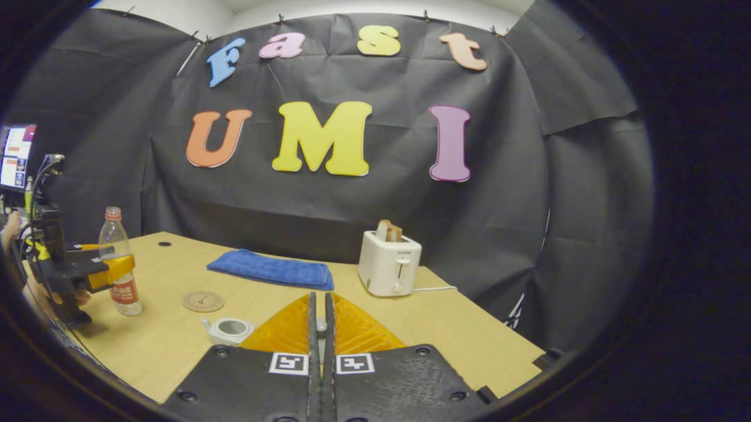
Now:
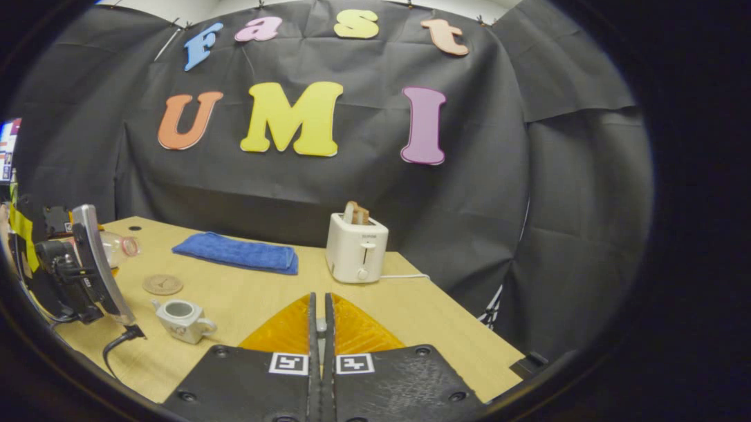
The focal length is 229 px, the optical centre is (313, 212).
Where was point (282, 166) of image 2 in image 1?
[315, 185]
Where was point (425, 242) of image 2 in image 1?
[453, 255]
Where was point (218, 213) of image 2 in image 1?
[250, 230]
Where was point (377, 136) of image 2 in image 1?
[407, 155]
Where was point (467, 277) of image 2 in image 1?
[492, 287]
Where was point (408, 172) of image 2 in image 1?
[436, 189]
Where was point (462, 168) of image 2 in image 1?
[486, 183]
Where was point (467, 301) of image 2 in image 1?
[492, 309]
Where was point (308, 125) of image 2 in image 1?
[340, 145]
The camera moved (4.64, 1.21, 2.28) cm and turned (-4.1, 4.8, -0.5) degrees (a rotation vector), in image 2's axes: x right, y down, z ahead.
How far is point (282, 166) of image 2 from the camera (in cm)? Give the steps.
Match in image 1: (315, 185)
Lens distortion: too large to triangulate
Depth ≈ 73.4 cm
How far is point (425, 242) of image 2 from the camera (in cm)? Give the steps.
Match in image 1: (453, 255)
Lens distortion: too large to triangulate
Depth ≈ 68.5 cm
